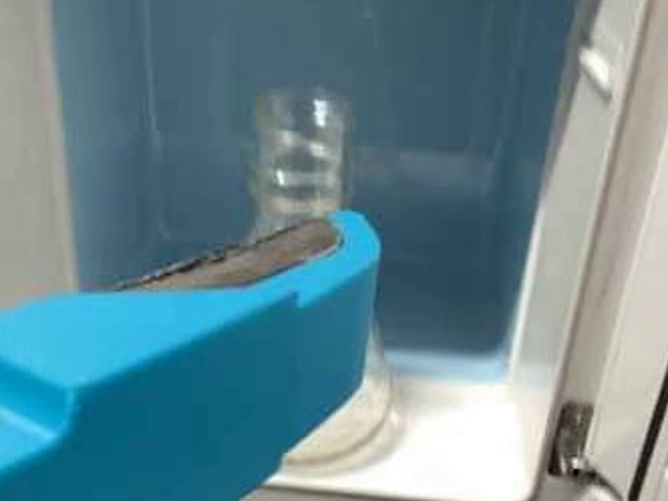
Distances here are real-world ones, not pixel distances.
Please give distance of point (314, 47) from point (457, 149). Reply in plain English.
As the crow flies, point (314, 47) to point (457, 149) is 3.7 inches.
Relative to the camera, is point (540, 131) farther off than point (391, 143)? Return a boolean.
False
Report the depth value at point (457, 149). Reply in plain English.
Point (457, 149) sits 19.2 inches from the camera.
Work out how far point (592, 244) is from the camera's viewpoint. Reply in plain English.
The camera is separated from point (592, 244) by 11.2 inches.
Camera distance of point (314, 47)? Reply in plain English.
The distance from the camera to point (314, 47) comes out to 18.3 inches.
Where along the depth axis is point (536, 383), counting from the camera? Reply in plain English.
The estimated depth of point (536, 383) from the camera is 13.3 inches.
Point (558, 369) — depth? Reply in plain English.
Point (558, 369) lies at roughly 12.0 inches from the camera.
